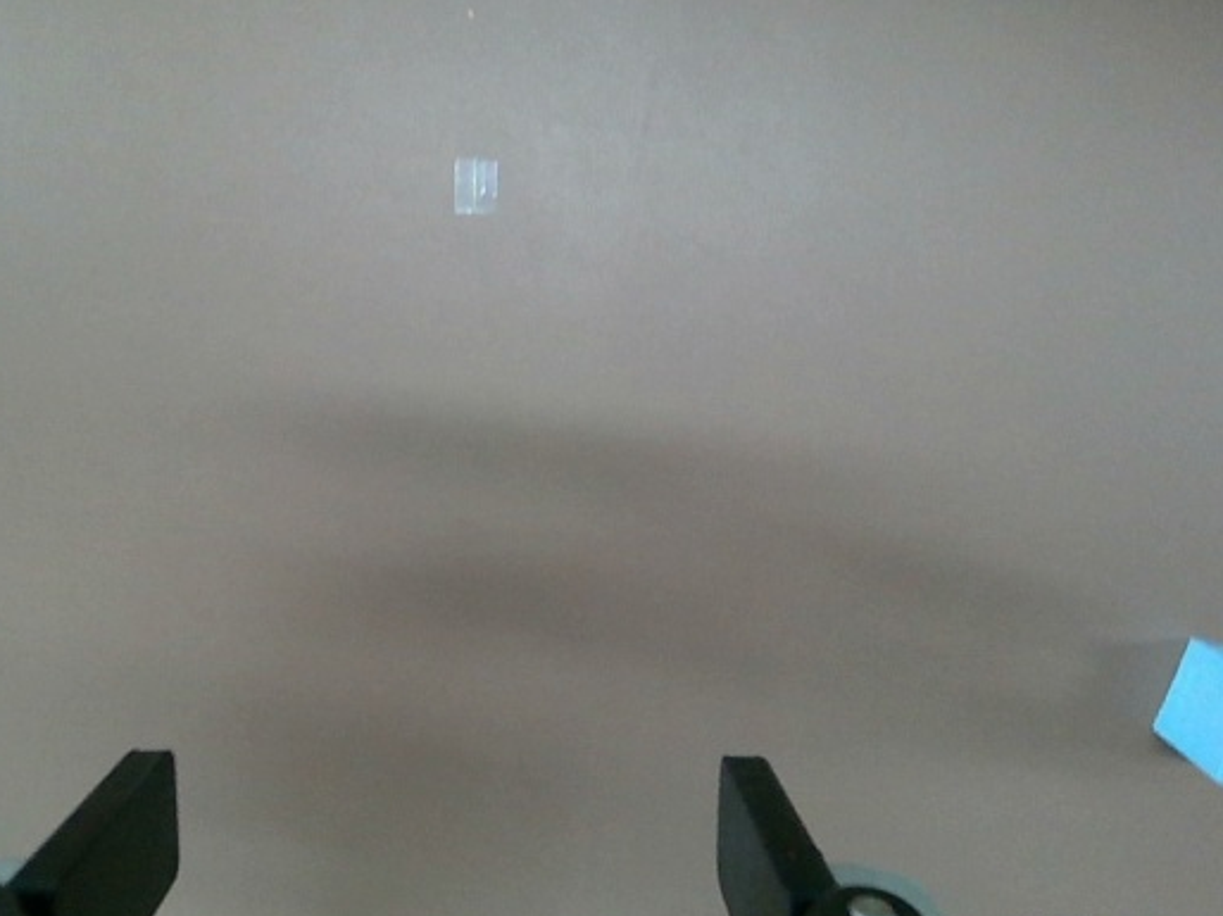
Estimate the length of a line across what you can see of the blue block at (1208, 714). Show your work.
Real span: about 7.2 cm
Endpoints: (1208, 643), (1208, 774)
Span in pixels = 774 - 643 = 131 px
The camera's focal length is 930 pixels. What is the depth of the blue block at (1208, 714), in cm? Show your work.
Distance = focal length * real span / span in pixels = 930 * 7.2 / 131 = 51.1 cm
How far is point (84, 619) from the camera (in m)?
0.593
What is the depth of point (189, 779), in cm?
61.0
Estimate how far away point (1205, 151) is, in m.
0.487
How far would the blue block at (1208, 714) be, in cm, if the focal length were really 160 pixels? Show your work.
Distance = focal length * real span / span in pixels = 160 * 7.2 / 131 = 8.8 cm
